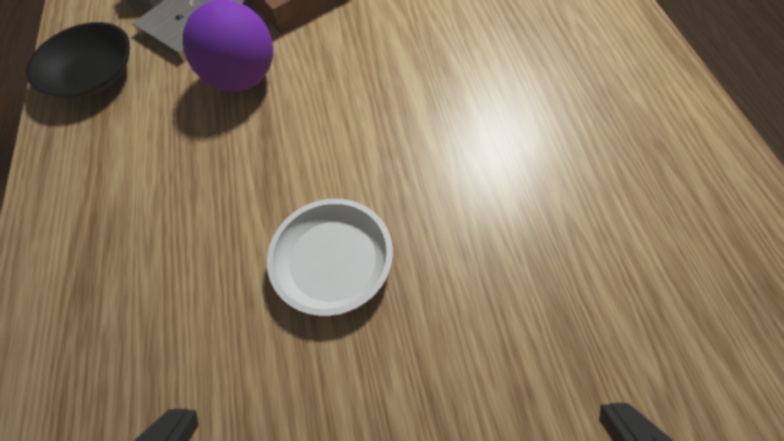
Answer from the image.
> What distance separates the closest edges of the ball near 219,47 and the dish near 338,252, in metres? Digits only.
0.123
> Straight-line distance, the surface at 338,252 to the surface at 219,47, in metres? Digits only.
0.178
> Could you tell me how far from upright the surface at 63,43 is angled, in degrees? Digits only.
37
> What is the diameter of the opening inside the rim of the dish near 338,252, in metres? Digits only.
0.075
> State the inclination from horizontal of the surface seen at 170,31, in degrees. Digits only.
0
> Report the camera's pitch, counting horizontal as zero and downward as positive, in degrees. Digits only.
62
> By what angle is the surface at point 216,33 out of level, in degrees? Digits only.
34
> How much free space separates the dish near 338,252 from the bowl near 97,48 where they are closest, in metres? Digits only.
0.212
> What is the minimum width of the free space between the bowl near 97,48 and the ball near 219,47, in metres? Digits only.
0.064
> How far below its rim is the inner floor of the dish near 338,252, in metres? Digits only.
0.011
